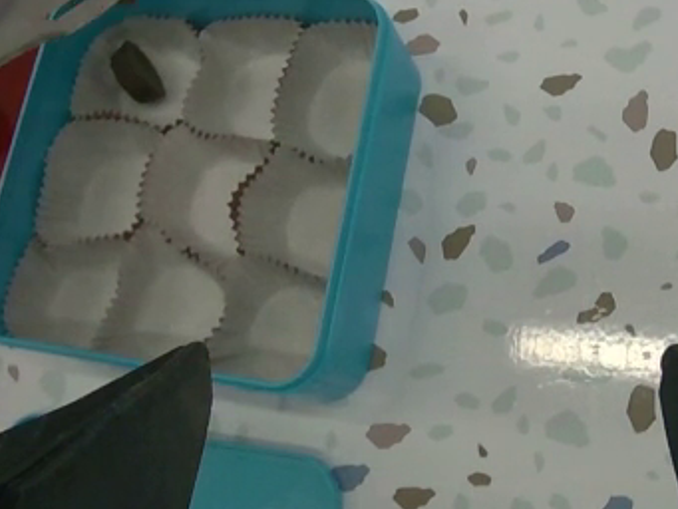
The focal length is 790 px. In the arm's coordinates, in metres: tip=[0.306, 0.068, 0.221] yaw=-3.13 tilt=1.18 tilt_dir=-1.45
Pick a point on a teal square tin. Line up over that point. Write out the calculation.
Teal square tin: pixel (380, 179)
Going straight down, the gripper lands at: (556, 443)
Offset right in the image ≈ -0.072 m
Offset up in the image ≈ 0.117 m
Image right, in the arm's axes = (cos(yaw), sin(yaw)) = (cos(-3.13), sin(-3.13)) = (-1.000, -0.012)
Image up, in the arm's axes = (-sin(yaw), cos(yaw)) = (0.012, -1.000)
Move = offset right × image right + offset up × image up = -0.072 × (-1.000, -0.012) + 0.117 × (0.012, -1.000) = (0.073, -0.116) m
Goal = tip + move = (0.306, 0.068) + (0.073, -0.116) = (0.379, -0.048) m
Distance to move = √(0.073² + (-0.116)²) = 0.137 m
Lined up to begin with (within 0.02 m)? 0.137 ≥ 0.02, so no
